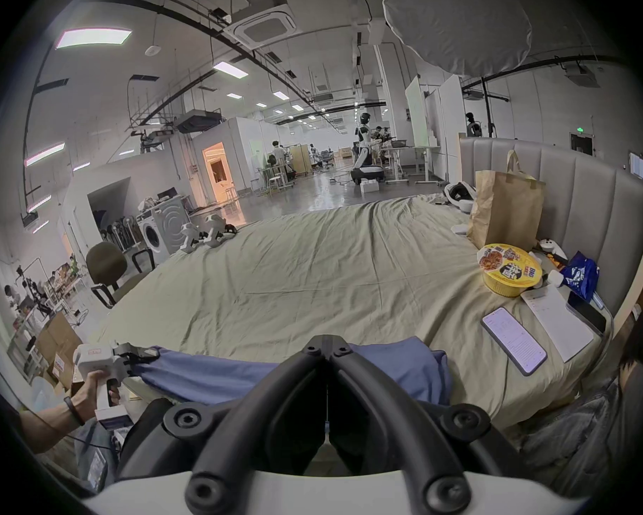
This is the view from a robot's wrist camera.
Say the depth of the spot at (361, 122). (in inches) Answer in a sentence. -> It's about 141.2 inches away.
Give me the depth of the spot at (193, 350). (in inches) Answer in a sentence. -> It's about 15.8 inches away.
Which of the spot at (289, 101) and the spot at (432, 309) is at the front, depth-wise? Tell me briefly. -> Closer: the spot at (432, 309)
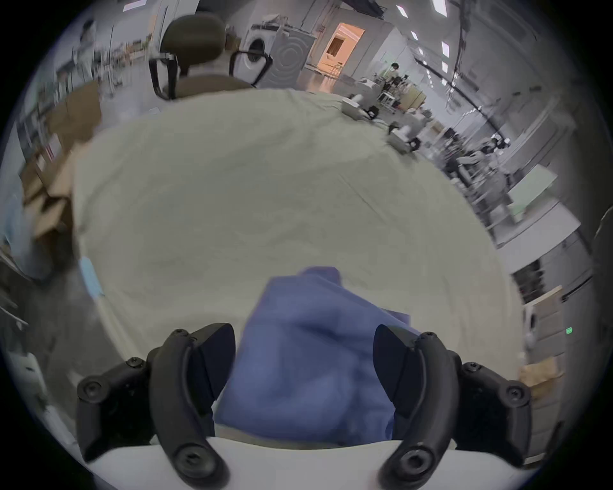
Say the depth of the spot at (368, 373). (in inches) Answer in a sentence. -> It's about 6.3 inches away.
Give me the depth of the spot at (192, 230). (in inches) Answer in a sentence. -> It's about 6.8 inches away.
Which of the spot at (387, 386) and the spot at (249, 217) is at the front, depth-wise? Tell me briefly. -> Closer: the spot at (387, 386)
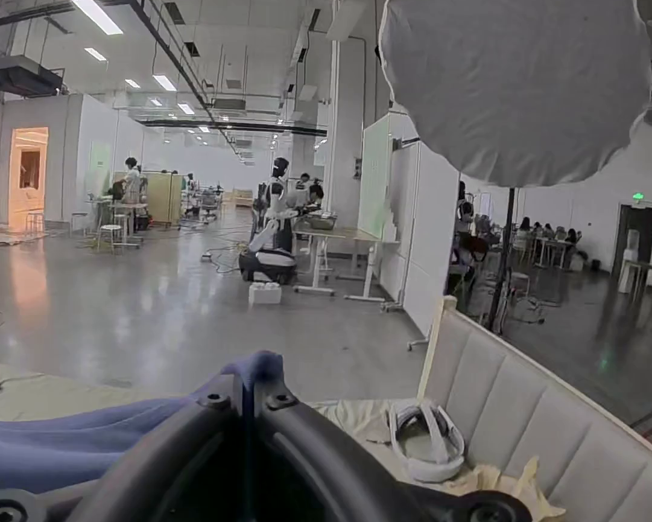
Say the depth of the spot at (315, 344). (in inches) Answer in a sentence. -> It's about 107.6 inches away.
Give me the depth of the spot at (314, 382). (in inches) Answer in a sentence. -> It's about 84.8 inches away.
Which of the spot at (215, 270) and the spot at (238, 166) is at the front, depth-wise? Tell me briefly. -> Closer: the spot at (215, 270)
